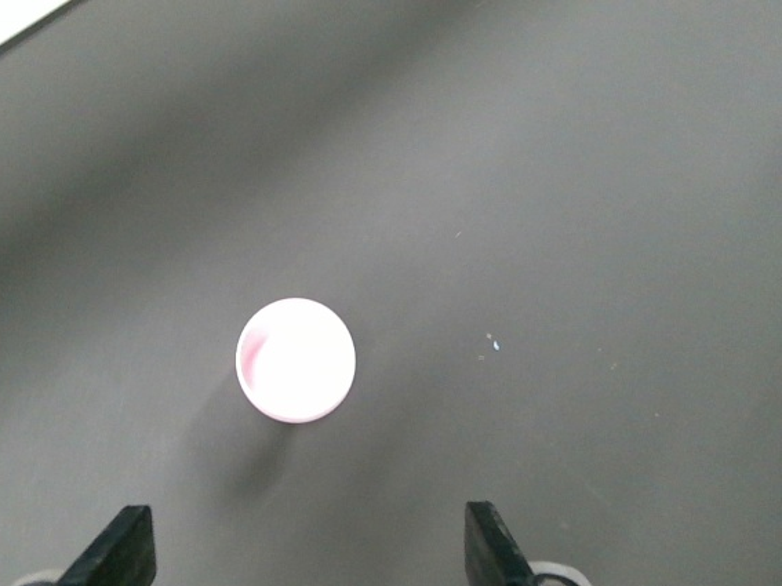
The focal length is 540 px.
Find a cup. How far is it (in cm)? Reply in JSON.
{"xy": [298, 359], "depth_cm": 40.2}
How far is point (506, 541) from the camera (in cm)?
12.5
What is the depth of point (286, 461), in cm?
40.4
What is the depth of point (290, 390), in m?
0.402
